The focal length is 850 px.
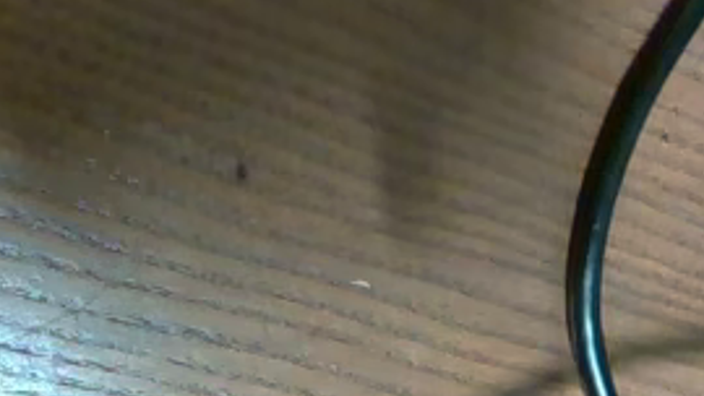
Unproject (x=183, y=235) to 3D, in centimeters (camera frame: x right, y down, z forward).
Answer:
(-2.4, 0.5, 11.7)

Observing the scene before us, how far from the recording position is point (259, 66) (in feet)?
0.38

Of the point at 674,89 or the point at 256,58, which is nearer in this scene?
the point at 256,58

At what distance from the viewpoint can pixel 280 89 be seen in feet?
0.39

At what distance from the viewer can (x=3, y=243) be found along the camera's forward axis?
0.11 m

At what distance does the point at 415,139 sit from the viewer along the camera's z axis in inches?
5.08

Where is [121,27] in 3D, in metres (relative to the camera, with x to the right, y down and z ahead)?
(-0.030, -0.022, 0.106)

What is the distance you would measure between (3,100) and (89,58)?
0.040ft

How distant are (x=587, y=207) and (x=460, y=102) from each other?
30 mm

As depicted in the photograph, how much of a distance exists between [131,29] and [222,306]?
42 mm

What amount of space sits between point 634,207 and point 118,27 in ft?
0.29

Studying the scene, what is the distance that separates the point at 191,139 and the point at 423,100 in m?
0.04

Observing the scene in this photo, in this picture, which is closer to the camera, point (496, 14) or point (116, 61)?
point (116, 61)

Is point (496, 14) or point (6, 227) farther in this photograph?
point (496, 14)

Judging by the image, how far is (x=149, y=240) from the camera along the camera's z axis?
0.12 meters

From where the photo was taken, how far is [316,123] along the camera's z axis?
121 millimetres

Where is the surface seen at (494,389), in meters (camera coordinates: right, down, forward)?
(0.023, 0.032, 0.148)

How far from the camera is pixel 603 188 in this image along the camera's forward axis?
145 millimetres

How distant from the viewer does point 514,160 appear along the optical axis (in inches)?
5.41

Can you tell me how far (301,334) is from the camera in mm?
129

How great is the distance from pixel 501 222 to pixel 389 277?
20 mm
